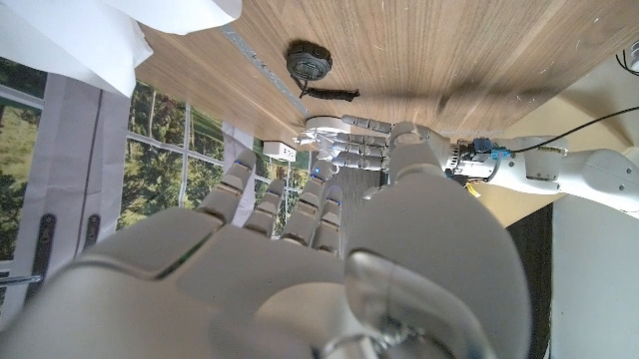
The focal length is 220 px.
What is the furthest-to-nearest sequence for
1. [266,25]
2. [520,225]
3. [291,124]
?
[520,225]
[291,124]
[266,25]

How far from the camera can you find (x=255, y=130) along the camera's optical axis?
0.685 meters

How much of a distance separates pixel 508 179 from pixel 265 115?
0.514 m

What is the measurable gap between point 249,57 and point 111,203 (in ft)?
1.060

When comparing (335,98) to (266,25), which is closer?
(266,25)

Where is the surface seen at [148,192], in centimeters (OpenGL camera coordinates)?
(-33.8, -1.0, -42.8)

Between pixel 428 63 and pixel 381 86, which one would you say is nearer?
pixel 428 63

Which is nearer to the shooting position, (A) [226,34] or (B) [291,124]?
(A) [226,34]

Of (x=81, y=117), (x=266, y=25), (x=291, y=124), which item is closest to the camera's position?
(x=266, y=25)

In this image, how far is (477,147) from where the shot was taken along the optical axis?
33.9 cm

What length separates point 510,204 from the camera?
1457mm

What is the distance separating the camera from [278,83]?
1.314ft

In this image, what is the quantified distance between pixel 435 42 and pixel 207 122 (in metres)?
0.532

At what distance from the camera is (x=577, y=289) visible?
50.72 inches

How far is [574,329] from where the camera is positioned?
127.8 centimetres

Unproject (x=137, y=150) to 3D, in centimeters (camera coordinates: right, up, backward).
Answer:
(-34.9, 6.5, -41.6)

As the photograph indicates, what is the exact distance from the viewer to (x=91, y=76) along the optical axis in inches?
11.83

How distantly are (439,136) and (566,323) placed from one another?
175.2 cm

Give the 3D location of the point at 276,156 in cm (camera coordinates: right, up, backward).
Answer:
(-18.1, 11.0, -84.0)

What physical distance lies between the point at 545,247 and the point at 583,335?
0.455 metres

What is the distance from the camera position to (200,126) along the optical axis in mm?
552

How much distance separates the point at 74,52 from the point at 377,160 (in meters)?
0.404

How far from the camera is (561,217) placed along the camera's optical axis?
1.429 metres
